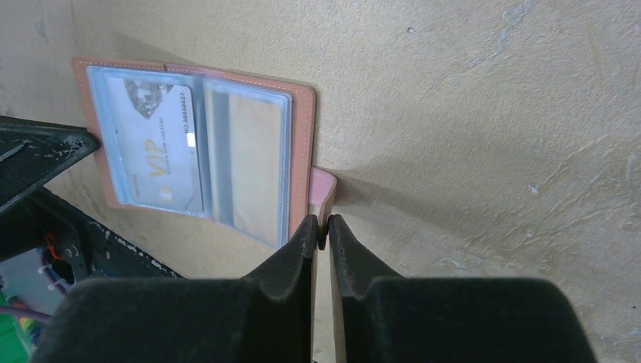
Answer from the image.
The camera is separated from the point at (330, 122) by 16 centimeters.
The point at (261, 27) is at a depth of 16 centimeters.
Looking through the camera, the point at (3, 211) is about 19 centimeters away.
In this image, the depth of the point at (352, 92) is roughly 15 centimeters.
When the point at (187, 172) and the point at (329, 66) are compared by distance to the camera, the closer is the point at (329, 66).
